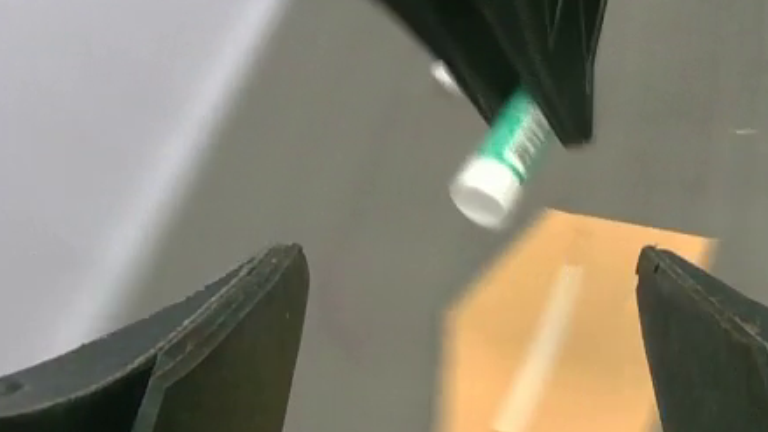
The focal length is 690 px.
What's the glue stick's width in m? 0.02
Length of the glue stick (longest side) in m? 0.04
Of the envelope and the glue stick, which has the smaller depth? glue stick
